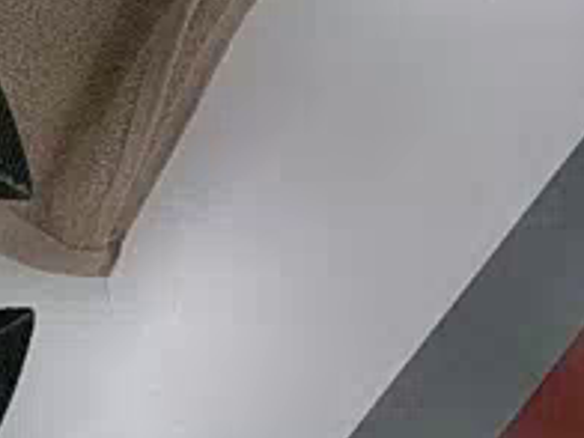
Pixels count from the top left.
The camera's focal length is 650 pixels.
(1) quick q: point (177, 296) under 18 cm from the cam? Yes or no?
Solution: No.
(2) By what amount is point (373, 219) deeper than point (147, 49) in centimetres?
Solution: About 8.8 cm.
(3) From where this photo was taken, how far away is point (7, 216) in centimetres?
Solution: About 24.5 cm.
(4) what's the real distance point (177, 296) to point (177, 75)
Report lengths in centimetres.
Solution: About 10.1 cm.
